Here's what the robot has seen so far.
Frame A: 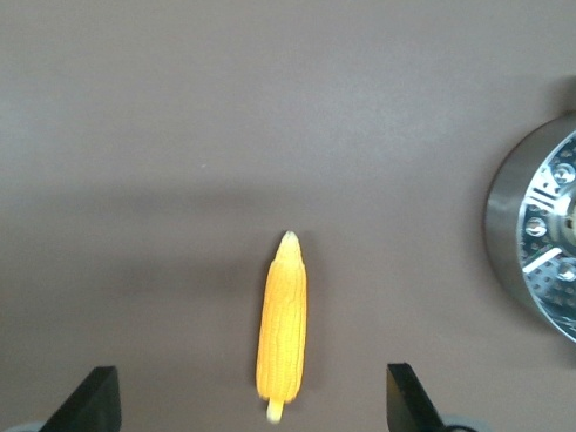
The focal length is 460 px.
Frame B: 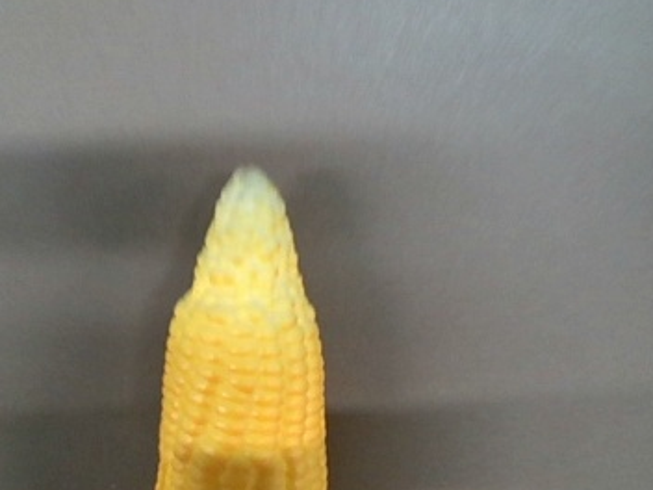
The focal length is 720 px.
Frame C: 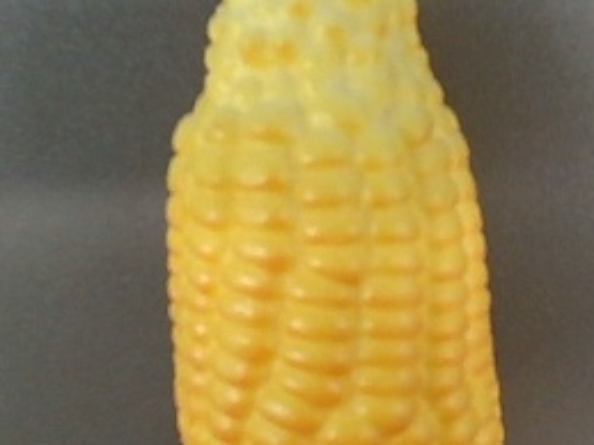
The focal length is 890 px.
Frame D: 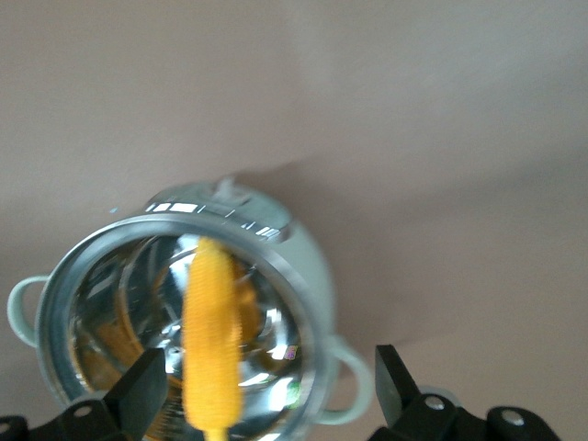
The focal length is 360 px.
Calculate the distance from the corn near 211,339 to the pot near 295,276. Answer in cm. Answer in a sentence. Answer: I get 10.4 cm.
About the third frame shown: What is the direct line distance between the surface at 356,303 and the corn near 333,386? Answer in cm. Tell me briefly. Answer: Close to 1.1 cm.
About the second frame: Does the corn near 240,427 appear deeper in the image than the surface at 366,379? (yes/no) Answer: no
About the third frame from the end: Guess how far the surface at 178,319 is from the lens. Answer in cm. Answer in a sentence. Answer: It's roughly 16.6 cm from the lens.
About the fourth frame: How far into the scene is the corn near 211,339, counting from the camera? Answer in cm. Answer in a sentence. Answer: It's roughly 29.9 cm from the lens.
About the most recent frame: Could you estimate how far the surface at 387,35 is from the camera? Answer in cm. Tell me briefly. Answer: Roughly 33.5 cm.
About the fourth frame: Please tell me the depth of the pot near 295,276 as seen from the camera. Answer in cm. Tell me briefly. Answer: About 25.3 cm.
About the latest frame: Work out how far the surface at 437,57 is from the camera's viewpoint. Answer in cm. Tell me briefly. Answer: About 33.5 cm from the camera.
